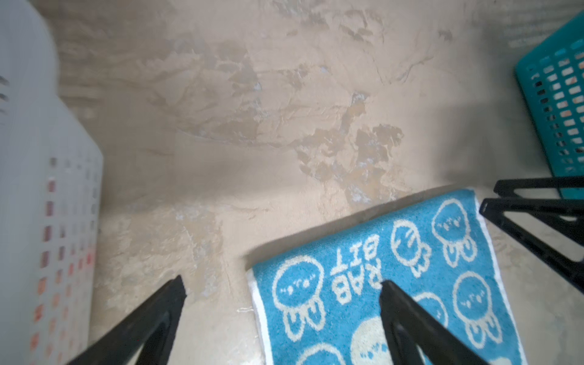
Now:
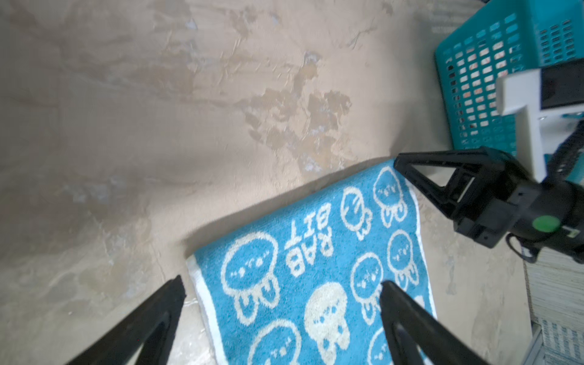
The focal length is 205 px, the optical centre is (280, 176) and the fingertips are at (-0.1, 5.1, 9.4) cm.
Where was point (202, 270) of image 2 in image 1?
[257, 282]
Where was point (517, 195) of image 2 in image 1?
out of view
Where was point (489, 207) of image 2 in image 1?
out of view
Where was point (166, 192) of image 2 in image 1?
[234, 215]
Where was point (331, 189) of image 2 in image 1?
[380, 221]
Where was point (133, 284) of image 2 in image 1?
[208, 286]
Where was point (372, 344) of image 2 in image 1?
out of view
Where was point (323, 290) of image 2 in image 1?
[371, 323]
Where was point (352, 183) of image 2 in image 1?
[404, 216]
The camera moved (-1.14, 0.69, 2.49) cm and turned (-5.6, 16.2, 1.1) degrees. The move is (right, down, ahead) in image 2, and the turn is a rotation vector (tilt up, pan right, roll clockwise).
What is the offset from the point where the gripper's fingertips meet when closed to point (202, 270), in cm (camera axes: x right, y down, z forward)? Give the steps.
In image 1: (257, 282)
Lens distortion: small
With the camera's turn undone = (257, 282) rotated by (5.6, -16.2, -1.1) degrees = (199, 265)
Shift in y = 265 − 270 = -5 px, too small to triangulate
Depth ≈ 14.4 cm
Right of the camera ≈ -5.5 cm
Down from the camera ≈ 6.2 cm
From the fingertips = (right, down, depth) − fingertips = (-5.5, 6.2, 14.4) − (-0.1, 5.1, 9.4) = (-5.4, 1.1, 5.0) cm
Would the fingertips close on that exact spot? no
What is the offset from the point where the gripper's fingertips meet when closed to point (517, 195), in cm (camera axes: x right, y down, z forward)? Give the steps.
In image 1: out of view, so can't triangulate
Depth ≈ 16.8 cm
Right of the camera = (x − centre x) × depth / focal length = (517 − 280) × 16.8 / 205 = 19.4 cm
Down from the camera = (y − centre y) × depth / focal length = (195 − 176) × 16.8 / 205 = 1.6 cm
From the fingertips = (right, down, depth) − fingertips = (19.4, 1.6, 16.8) − (-0.1, 5.1, 9.4) = (19.5, -3.5, 7.4) cm
Would the fingertips close on that exact spot? no
